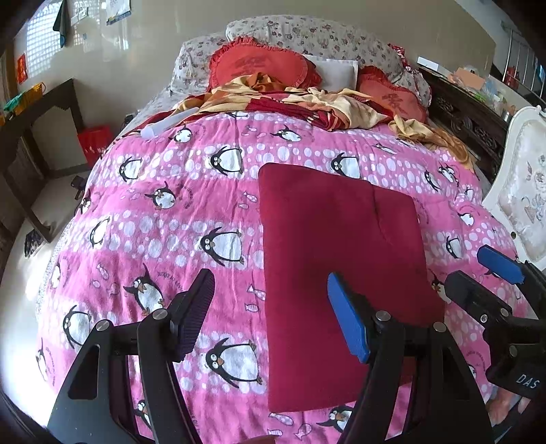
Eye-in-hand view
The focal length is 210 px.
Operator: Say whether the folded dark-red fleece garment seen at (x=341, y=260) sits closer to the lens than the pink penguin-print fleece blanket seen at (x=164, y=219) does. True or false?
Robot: true
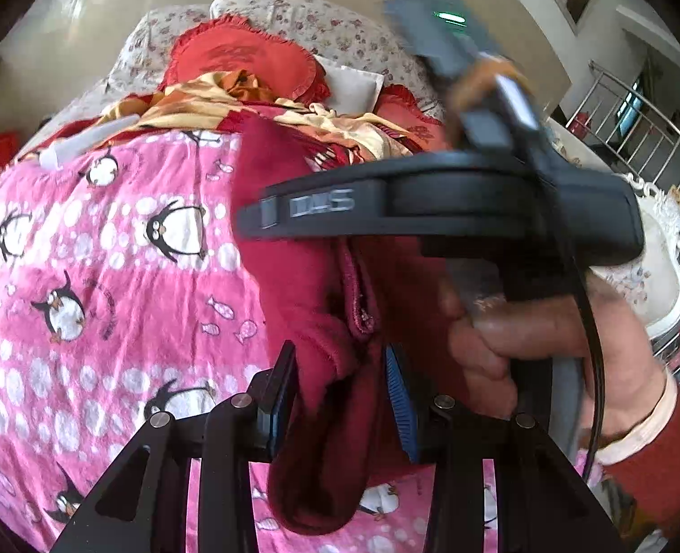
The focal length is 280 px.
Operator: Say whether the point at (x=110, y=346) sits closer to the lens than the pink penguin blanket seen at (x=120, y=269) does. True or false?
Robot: true
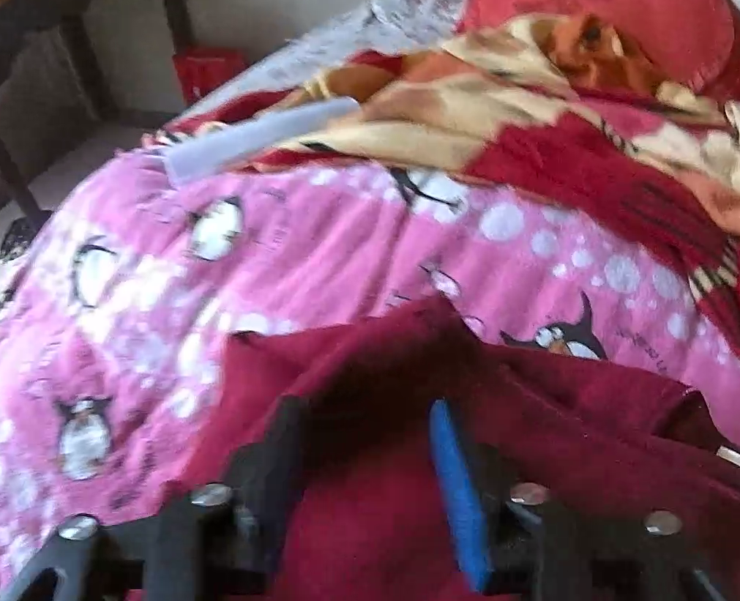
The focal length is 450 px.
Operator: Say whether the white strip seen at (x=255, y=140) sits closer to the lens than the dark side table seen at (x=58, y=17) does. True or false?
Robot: true
